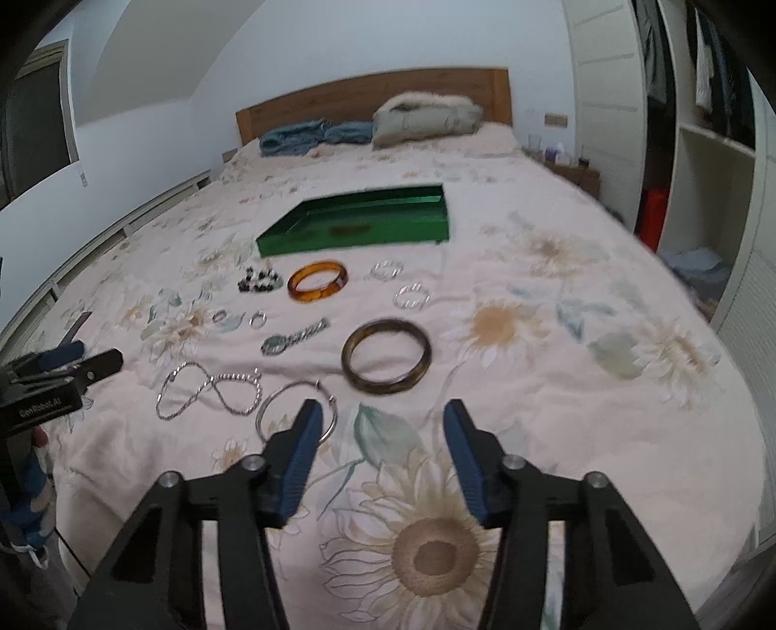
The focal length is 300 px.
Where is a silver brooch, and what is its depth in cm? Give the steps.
Pixel: (294, 337)
Edges: (261, 352), (326, 319)
Size in pixels = sqrt((326 - 261)^2 + (352 - 319)^2) = 73 px
Real size ≈ 7.4 cm
Distance from the camera = focal length * real size / size in pixels = 300 * 7.4 / 73 = 30.4 cm
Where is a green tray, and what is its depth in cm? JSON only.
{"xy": [369, 233], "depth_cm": 40.4}
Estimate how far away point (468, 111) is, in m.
1.134
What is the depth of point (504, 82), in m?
1.231
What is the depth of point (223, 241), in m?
0.570
